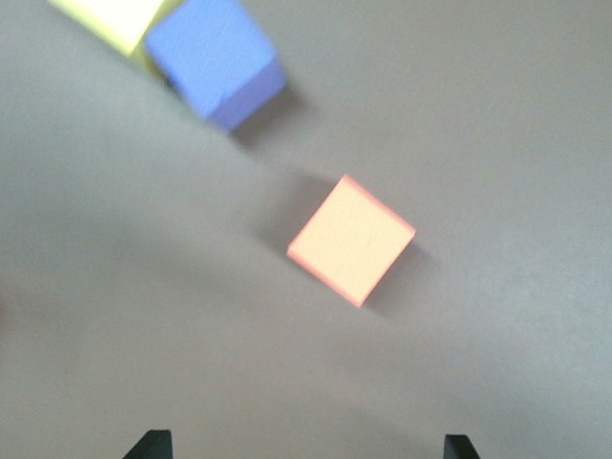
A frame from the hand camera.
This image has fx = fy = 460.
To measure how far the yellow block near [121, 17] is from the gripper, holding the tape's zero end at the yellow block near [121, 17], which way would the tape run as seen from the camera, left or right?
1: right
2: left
1
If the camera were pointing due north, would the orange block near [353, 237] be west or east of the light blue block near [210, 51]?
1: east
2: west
1
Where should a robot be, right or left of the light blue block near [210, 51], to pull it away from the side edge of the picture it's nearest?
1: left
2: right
2
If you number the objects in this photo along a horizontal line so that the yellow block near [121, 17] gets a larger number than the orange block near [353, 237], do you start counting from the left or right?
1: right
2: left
1
